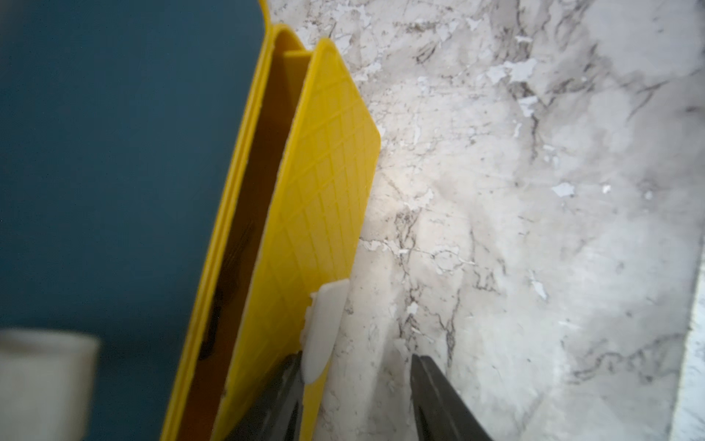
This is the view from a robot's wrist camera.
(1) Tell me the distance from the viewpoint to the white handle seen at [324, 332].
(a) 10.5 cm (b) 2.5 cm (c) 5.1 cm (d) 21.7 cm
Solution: a
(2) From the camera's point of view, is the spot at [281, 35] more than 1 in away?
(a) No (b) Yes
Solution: b
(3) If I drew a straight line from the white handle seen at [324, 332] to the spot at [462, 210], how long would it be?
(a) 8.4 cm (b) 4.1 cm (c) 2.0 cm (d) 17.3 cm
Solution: a
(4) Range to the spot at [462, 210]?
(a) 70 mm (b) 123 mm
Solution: b
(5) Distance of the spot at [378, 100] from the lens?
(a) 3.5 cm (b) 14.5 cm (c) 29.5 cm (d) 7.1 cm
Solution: b
